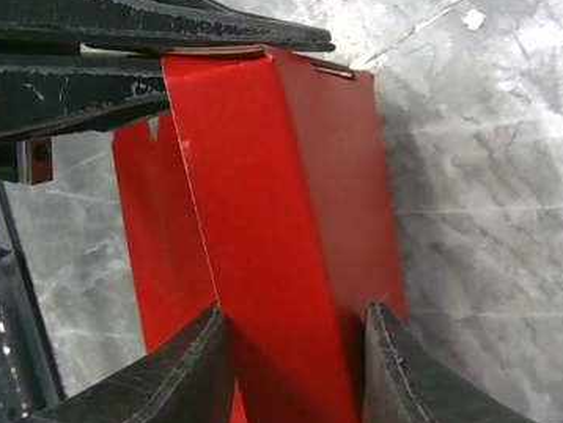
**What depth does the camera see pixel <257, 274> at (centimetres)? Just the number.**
13.2

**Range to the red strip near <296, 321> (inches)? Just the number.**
5.2

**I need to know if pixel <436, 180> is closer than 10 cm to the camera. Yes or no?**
no

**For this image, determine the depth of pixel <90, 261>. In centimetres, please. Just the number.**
30.9

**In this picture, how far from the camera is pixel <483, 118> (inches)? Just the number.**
8.0

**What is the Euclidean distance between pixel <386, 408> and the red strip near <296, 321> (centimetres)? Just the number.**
3.8

